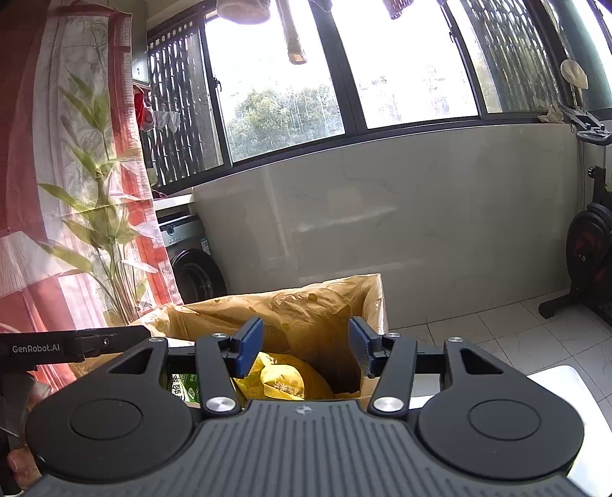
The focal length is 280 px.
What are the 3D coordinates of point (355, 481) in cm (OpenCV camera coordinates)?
(0.9, 3.8, 3.6)

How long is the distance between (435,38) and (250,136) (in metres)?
1.220

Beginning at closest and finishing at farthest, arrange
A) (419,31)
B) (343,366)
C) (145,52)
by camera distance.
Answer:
(343,366) → (419,31) → (145,52)

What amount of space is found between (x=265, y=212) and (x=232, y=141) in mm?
490

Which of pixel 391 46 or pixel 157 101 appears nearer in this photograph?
pixel 391 46

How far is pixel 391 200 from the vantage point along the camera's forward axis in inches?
51.66

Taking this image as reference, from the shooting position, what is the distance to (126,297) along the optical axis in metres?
0.660

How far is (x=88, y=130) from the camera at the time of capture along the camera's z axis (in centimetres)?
56.1

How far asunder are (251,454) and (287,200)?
139.6cm

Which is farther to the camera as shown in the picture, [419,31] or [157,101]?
[157,101]

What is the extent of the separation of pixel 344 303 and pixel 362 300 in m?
0.022

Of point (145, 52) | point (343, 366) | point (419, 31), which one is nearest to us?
point (343, 366)

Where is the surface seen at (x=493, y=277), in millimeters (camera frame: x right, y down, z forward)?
(1023, 136, 1300)

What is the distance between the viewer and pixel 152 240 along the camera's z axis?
779mm

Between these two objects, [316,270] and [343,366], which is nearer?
[343,366]

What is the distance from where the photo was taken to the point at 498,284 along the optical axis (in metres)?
1.302

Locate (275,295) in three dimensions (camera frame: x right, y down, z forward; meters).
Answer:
(-0.034, 0.051, 0.338)

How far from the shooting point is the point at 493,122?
1.176 metres

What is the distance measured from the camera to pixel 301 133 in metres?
1.445

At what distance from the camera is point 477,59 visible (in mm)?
1121

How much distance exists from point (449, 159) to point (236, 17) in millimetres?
1104

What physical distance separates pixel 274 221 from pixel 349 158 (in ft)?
1.603

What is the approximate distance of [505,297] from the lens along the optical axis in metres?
1.310
